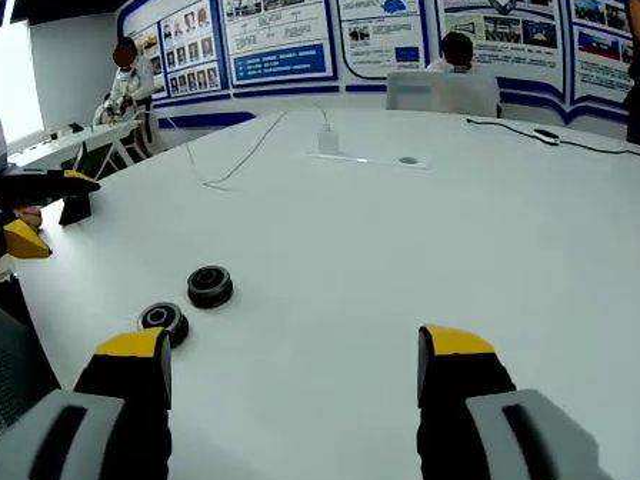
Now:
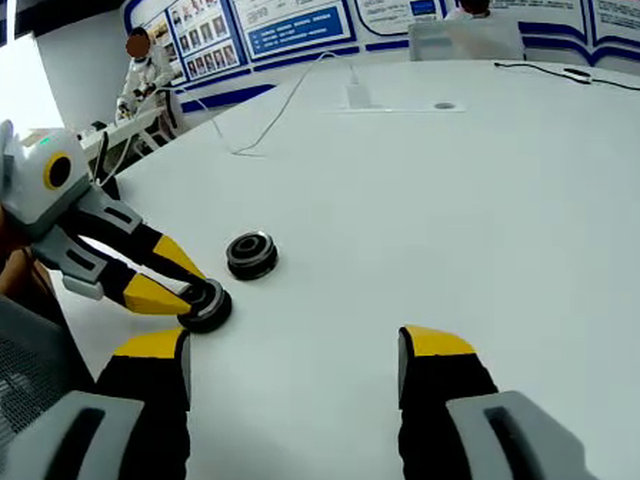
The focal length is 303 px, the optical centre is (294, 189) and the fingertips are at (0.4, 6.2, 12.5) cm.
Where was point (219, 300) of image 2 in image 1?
[177, 324]
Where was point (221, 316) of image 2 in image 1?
[179, 339]
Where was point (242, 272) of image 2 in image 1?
[200, 300]
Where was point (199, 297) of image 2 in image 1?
[159, 318]
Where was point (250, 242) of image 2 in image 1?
[209, 274]
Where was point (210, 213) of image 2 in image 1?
[175, 239]
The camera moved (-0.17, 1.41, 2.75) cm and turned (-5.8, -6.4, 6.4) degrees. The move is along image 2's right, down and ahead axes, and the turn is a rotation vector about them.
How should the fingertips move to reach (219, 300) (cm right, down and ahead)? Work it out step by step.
Same point in image 1: (177, 324)
Lens distortion: too large to triangulate
Estimated depth ~ 20.2 cm
Right of the camera ~ -5.4 cm
Down from the camera ~ 8.0 cm
Offset = (right, down, depth) - fingertips = (-5.4, 8.0, 20.2) - (0.4, 6.2, 12.5) = (-5.8, 1.8, 7.7) cm
Between the fingers? no
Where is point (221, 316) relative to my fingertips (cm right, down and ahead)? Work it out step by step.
Same point in image 1: (179, 339)
Lens distortion: too large to triangulate
Estimated depth ~ 19.9 cm
Right of the camera ~ -5.3 cm
Down from the camera ~ 9.1 cm
Offset = (right, down, depth) - fingertips = (-5.3, 9.1, 19.9) - (0.4, 6.2, 12.5) = (-5.7, 2.9, 7.4) cm
Between the fingers? no
